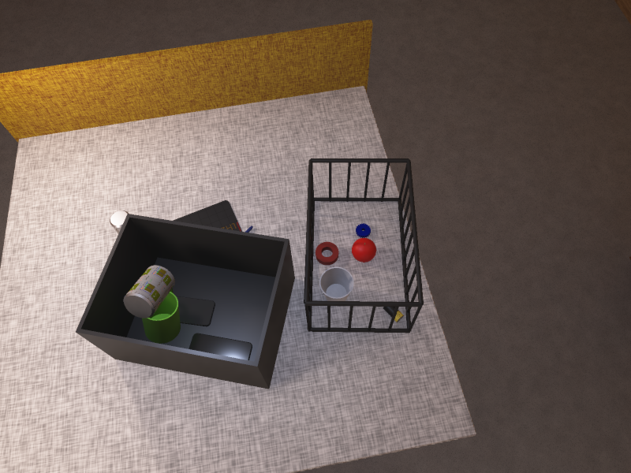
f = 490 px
Of the can at pixel (149, 292) and the gear at pixel (363, 232), the one farther from the camera is the gear.
The picture puts the cup at pixel (336, 284) at a depth of 1.31 meters.
The Euclidean distance from the spot at (200, 282) to the cup at pixel (336, 284) measures 0.37 meters.
From the viewpoint of this photo, the spot at (276, 264) is 1.25 meters away.
The z-distance from the camera to the spot at (200, 282) is 1.32 meters.
Taking depth into account, the gear at pixel (363, 232) and the spot at (72, 300) are 0.81 meters apart.
The spot at (240, 260) lies at roughly 1.27 meters from the camera.
